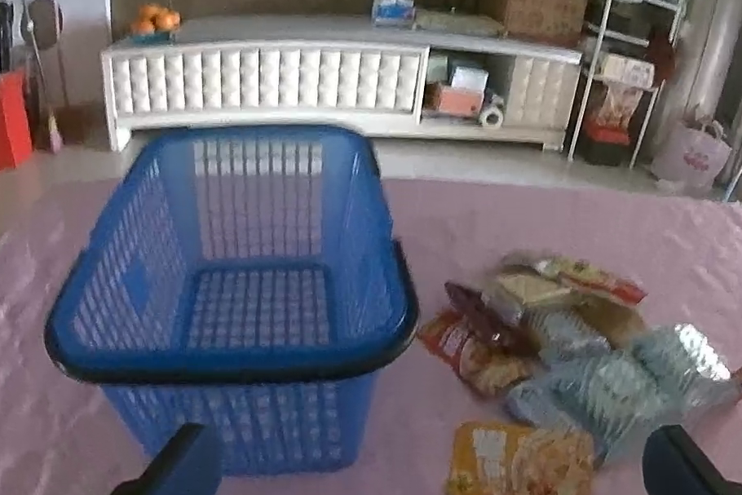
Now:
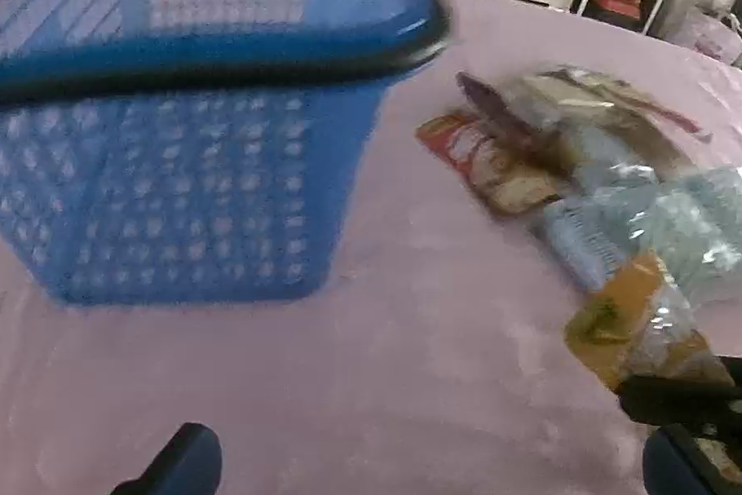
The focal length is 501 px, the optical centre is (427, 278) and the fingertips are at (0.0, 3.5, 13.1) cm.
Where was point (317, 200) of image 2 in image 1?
[345, 420]
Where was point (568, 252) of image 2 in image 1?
[528, 423]
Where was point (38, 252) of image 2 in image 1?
[159, 450]
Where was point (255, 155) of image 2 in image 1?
[305, 403]
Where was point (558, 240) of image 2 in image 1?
[520, 414]
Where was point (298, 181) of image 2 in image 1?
[333, 412]
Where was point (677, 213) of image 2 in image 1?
[615, 378]
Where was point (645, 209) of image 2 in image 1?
[589, 380]
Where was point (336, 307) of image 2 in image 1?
[364, 479]
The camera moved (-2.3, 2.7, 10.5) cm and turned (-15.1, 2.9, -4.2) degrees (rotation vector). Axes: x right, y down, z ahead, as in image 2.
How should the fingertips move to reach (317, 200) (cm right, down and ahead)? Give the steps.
In image 1: (345, 420)
Lens distortion: too large to triangulate
Depth ≈ 15.3 cm
Right of the camera = (x - centre x) * depth / focal length = (317 - 427) * 15.3 / 501 = -3.4 cm
Down from the camera = (y - centre y) * depth / focal length = (200 - 278) * 15.3 / 501 = -2.4 cm
Offset = (right, down, depth) - fingertips = (-3.4, -2.4, 15.3) - (0.0, 3.5, 13.1) = (-3.4, -5.9, 2.2) cm
Between the fingers? no
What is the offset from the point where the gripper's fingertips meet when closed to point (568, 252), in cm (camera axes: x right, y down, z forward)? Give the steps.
In image 1: (528, 423)
Lens distortion: small
Without the rotation = (528, 423) rotated by (15.1, -2.9, 4.2) degrees = (493, 292)
Shift in x = 493 - 568 = -75 px
Pixels from centre = 493 - 427 = 66 px
Depth = (focal length * move right - pixels from centre * move ahead) / shift = (501 * (-2.3) - 66 * 10.5) / (-75) = (-1152.3 - 693) / (-75) = -1845.3 / (-75) = 24.6 cm
Right of the camera ≈ 7.1 cm
Down from the camera ≈ -1.3 cm
Offset = (right, down, depth) - fingertips = (7.1, -1.3, 24.6) - (0.0, 3.5, 13.1) = (7.1, -4.8, 11.5) cm
Between the fingers? no
